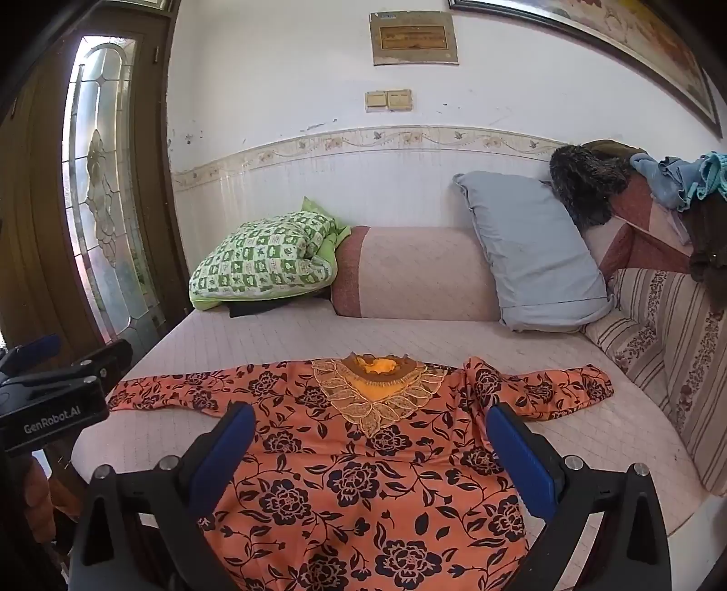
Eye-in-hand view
- I'd like the distance from the camera to the spot at pixel (205, 415).
- 462 millimetres
- Tell me the distance from the viewpoint to the spot at pixel (370, 404).
- 495 millimetres
- How much distance separates the camera from the spot at pixel (174, 272)?
- 1105 millimetres
- Give me the depth of the spot at pixel (145, 198).
- 844 millimetres
- How far off is the spot at pixel (303, 359) from whoever took this picture?
- 638 millimetres
- Which has the larger depth value, the spot at pixel (211, 280) or the spot at pixel (584, 365)?
- the spot at pixel (211, 280)
